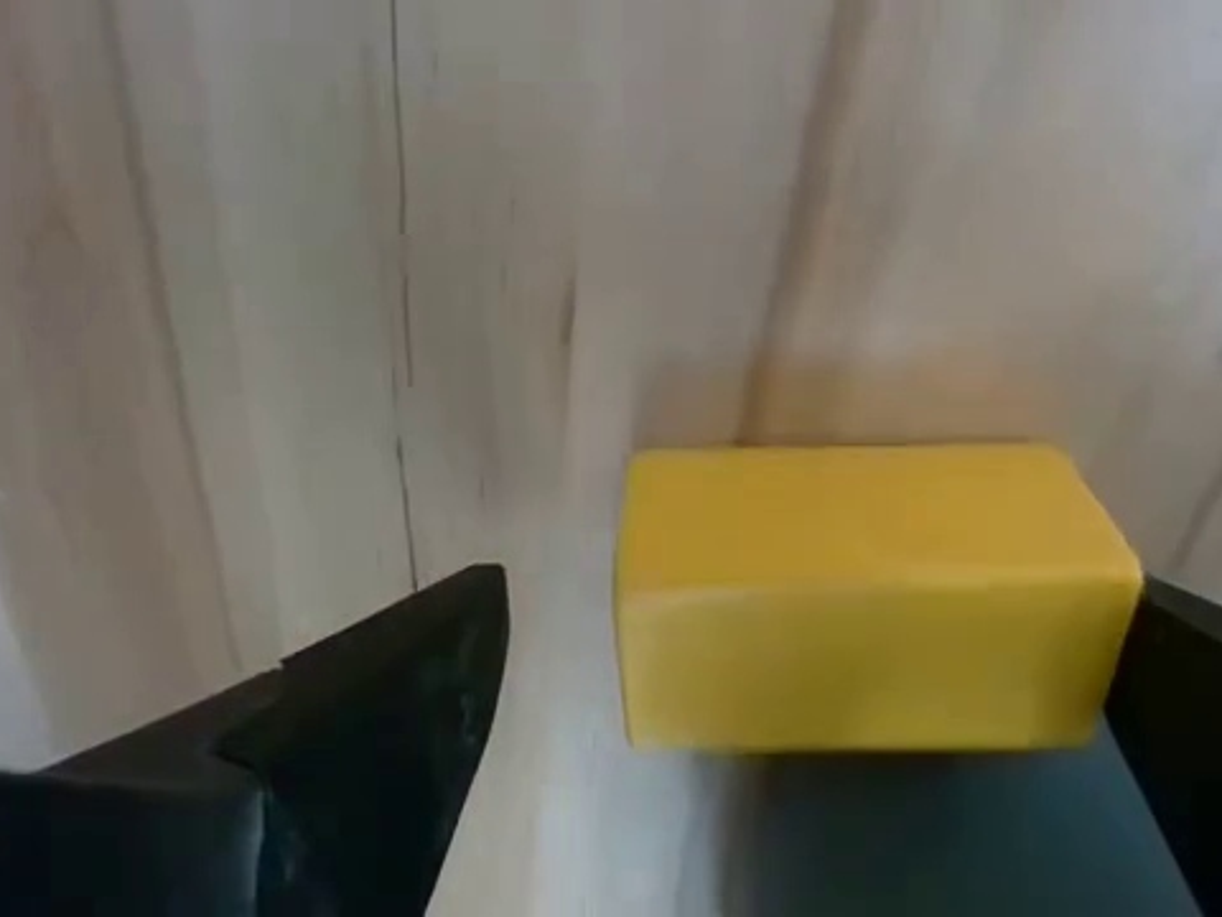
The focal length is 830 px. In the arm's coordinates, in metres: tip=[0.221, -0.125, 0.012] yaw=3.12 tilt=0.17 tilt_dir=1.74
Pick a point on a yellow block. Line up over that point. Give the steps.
Yellow block: at (882, 589)
Where the gripper would land: (793, 604)
Gap right in the image ≈ 0.008 m
Gap up in the image ≈ 0.014 m
Image right, in the arm's axes = (cos(yaw), sin(yaw)) = (cos(3.12), sin(3.12)) = (-1.000, 0.022)
Image up, in the arm's axes = (-sin(yaw), cos(yaw)) = (-0.022, -1.000)
Move = gap right · image right + gap up · image up = 0.008 · (-1.000, 0.022) + 0.014 · (-0.022, -1.000) = (-0.008, -0.014) m
Target = tip + move = (0.221, -0.125) + (-0.008, -0.014) = (0.213, -0.139) m
Distance to move = √((-0.008)² + (-0.014)²) = 0.016 m
Already lined up (within 0.02 m)? 0.016 < 0.02, so yes
